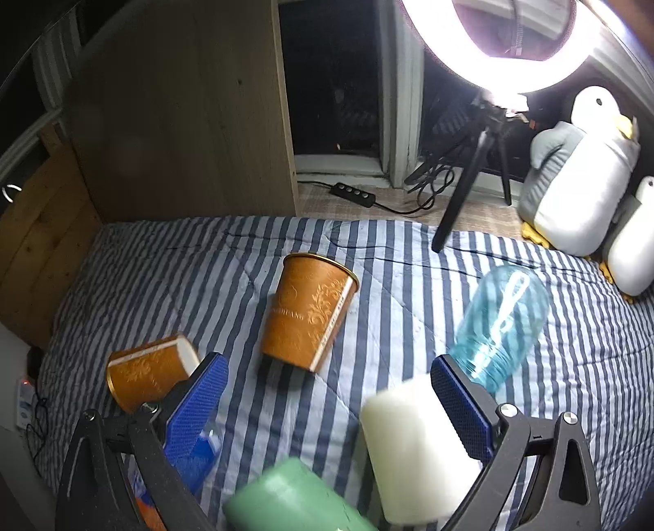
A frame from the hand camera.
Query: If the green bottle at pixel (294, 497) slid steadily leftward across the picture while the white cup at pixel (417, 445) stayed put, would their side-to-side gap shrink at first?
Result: no
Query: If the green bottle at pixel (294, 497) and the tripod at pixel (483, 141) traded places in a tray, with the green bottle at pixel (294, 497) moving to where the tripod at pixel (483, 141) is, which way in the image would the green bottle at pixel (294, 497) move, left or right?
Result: right
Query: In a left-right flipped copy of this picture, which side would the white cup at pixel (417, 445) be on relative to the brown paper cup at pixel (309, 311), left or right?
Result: left
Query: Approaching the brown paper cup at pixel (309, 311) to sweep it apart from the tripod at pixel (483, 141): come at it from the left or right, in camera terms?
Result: right
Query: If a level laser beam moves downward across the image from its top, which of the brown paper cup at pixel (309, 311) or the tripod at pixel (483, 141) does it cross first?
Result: the tripod
